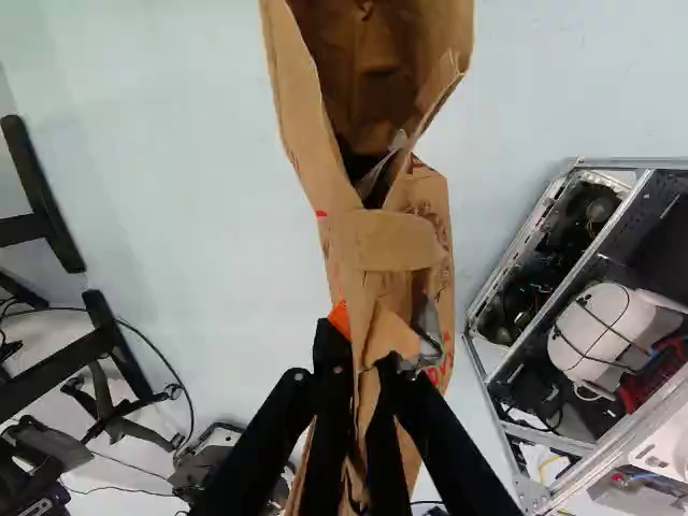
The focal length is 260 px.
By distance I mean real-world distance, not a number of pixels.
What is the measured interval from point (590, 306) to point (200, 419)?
5.365 feet

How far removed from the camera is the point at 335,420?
10.4cm

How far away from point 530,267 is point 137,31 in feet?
4.19

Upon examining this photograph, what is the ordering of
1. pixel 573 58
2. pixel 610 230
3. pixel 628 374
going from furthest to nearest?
pixel 573 58
pixel 610 230
pixel 628 374

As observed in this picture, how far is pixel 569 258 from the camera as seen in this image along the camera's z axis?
631 millimetres

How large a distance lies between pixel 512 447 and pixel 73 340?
5.992 feet

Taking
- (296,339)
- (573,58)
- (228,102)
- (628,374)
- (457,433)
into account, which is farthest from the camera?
(296,339)

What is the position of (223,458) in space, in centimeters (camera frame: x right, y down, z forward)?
(-59.3, 86.0, 114.2)

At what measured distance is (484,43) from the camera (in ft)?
1.97

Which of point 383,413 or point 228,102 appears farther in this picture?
point 228,102

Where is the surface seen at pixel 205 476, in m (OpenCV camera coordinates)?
(-0.707, 0.994, 1.196)

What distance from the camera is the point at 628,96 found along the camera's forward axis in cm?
59.4

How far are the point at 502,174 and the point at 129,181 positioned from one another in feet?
3.90

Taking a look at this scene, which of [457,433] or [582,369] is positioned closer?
[457,433]

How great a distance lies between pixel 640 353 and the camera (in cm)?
35.9

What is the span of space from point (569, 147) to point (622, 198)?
7.37 inches

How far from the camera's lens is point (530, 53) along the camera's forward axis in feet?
1.95

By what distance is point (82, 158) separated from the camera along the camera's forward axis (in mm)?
855

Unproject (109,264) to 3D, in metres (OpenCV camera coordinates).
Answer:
(-0.981, -0.012, 1.008)

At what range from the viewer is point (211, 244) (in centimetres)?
90.8

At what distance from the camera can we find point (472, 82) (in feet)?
2.09

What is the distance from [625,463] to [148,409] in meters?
1.83

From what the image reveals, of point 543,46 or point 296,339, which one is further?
point 296,339
